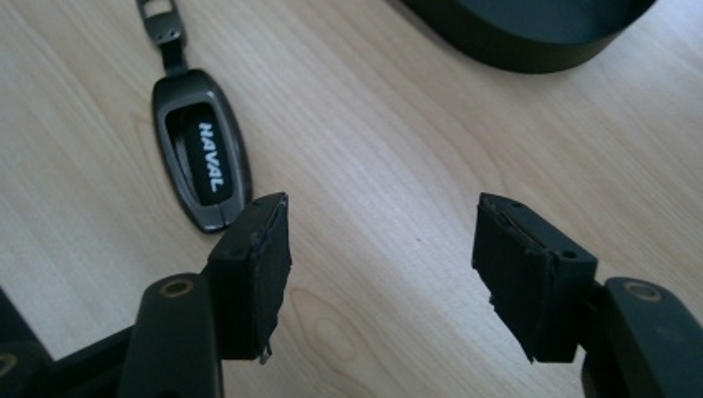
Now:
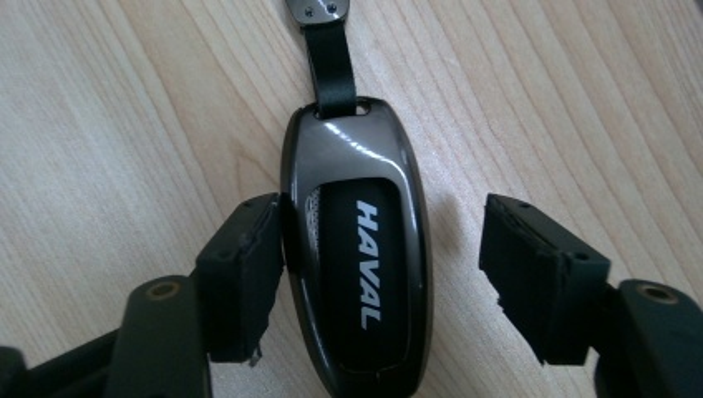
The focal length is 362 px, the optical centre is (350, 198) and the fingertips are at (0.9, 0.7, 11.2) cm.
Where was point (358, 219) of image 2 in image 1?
[200, 132]
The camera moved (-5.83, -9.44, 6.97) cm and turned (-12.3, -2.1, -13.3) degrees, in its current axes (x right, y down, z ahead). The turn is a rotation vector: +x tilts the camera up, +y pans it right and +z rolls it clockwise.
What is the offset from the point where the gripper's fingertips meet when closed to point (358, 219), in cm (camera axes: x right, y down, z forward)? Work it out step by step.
Match in image 1: (200, 132)
Lens distortion: small
Without the rotation = (200, 132) rotated by (12.3, 2.1, 13.3) degrees = (234, 15)
Disparity in y = 15 - 219 = -204 px
Pixels from centre = 15 - 198 = -183 px
Depth = (focal length * move down - pixels from centre * move ahead) / disparity = (362 * (-9.44) - (-183) * 6.97) / (-204) = (-3417.28 - (-1275.51)) / (-204) = -2141.77 / (-204) = 10.5 cm
Right of the camera = (x - centre x) * depth / focal length = (358 - 350) * 10.5 / 362 = 0.2 cm
Down from the camera = (y - centre y) * depth / focal length = (219 - 198) * 10.5 / 362 = 0.6 cm
Offset = (right, down, depth) - fingertips = (0.2, 0.6, 10.5) - (0.9, 0.7, 11.2) = (-0.7, -0.1, -0.7) cm
Between the fingers? yes
